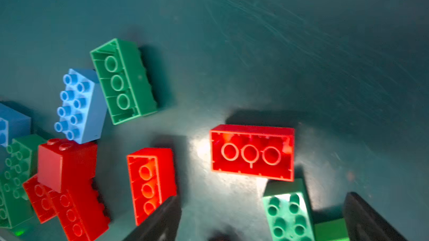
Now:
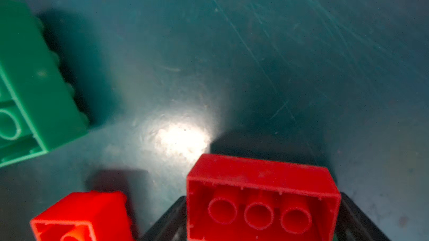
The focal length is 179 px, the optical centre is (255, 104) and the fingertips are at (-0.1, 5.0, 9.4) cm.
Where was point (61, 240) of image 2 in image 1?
[140, 169]
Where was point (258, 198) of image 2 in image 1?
[249, 142]
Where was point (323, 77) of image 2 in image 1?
[286, 75]
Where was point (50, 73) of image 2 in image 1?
[143, 77]
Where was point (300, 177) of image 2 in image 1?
[273, 130]
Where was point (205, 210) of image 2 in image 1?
[220, 151]
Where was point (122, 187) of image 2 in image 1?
[171, 147]
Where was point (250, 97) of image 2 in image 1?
[246, 89]
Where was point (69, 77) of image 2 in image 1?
[150, 80]
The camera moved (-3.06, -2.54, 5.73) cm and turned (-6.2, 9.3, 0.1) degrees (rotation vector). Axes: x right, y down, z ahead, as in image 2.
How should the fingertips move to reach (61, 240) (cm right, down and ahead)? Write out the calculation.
In image 1: (140, 169)
Lens distortion: small
Without the rotation = (140, 169) rotated by (6.2, -9.3, -0.1) degrees = (99, 155)
Disparity in y = 155 − 240 = -85 px
Pixels from centre = 155 − 104 = 51 px
Depth = (focal length × move down − pixels from centre × move ahead) ÷ disparity = (179 × (-2.54) − 51 × 5.73) ÷ (-85) = (-454.66 − 292.23) ÷ (-85) = -746.89 ÷ (-85) = 8.8 cm
Right of the camera ≈ -9.5 cm
Down from the camera ≈ 6.3 cm
From the fingertips = (right, down, depth) − fingertips = (-9.5, 6.3, 8.8) − (-0.1, 5.0, 9.4) = (-9.4, 1.3, -0.6) cm
Between the fingers? no
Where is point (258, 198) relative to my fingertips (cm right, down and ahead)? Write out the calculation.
In image 1: (249, 142)
Lens distortion: small
Without the rotation = (249, 142) rotated by (6.2, -9.3, -0.1) degrees = (220, 123)
Disparity in y = 123 − 198 = -75 px
Pixels from centre = 123 − 104 = 19 px
Depth = (focal length × move down − pixels from centre × move ahead) ÷ disparity = (179 × (-2.54) − 19 × 5.73) ÷ (-75) = (-454.66 − 108.87) ÷ (-75) = -563.53 ÷ (-75) = 7.5 cm
Right of the camera ≈ 0.2 cm
Down from the camera ≈ 3.7 cm
From the fingertips = (right, down, depth) − fingertips = (0.2, 3.7, 7.5) − (-0.1, 5.0, 9.4) = (0.3, -1.3, -1.9) cm
Between the fingers? no
